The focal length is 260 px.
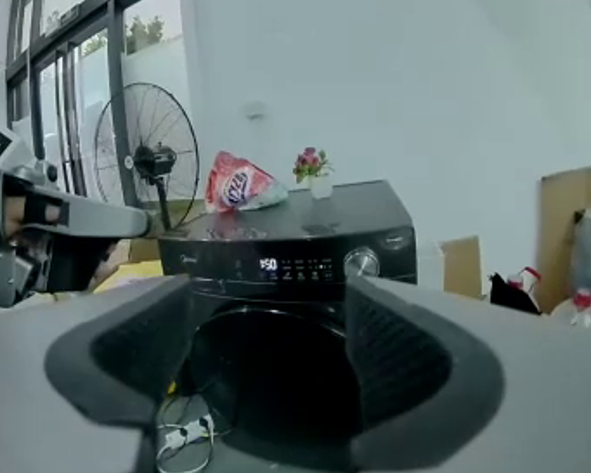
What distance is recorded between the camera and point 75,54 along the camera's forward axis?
1633 millimetres

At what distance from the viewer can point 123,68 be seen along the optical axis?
5.184 ft

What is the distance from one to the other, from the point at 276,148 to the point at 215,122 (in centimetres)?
37.1

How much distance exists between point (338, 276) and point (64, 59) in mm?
3205

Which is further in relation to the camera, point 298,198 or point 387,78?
point 387,78

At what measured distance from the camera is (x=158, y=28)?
55.20 inches

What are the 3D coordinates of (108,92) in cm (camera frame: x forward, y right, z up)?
(167.1, -162.6, 114.7)

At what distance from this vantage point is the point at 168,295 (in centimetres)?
8.3

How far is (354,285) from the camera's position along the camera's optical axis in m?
0.097

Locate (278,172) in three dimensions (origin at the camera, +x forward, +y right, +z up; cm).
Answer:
(127.5, -8.4, 31.4)

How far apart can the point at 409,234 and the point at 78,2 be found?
3.394 meters

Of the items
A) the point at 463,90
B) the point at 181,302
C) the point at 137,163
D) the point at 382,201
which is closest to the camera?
the point at 181,302

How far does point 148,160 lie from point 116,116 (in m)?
1.102

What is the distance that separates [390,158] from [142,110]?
5.797 ft

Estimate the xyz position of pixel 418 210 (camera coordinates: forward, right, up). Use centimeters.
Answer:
(119.0, 57.1, 9.8)

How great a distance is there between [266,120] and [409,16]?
2.820ft

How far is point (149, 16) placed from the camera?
137.7 cm

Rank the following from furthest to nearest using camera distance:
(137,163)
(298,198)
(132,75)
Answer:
(132,75), (137,163), (298,198)

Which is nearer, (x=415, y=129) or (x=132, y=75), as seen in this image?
(x=415, y=129)

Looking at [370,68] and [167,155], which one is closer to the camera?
[370,68]

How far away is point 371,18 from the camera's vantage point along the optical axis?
904 millimetres

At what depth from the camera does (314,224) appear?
580 mm

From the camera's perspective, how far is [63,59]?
64.82 inches
